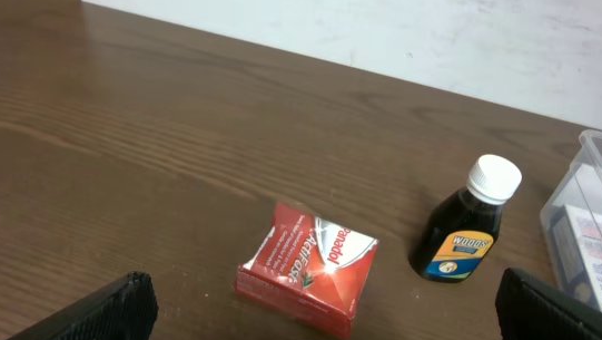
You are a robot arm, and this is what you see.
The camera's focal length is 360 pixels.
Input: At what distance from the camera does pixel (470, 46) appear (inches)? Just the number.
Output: 21.1
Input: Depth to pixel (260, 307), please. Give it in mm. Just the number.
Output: 260
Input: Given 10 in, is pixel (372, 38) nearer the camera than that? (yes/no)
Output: No
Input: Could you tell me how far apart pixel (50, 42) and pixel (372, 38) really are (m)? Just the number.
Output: 0.476
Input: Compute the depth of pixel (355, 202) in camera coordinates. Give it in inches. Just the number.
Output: 14.0
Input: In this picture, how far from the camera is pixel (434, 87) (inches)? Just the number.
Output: 23.1
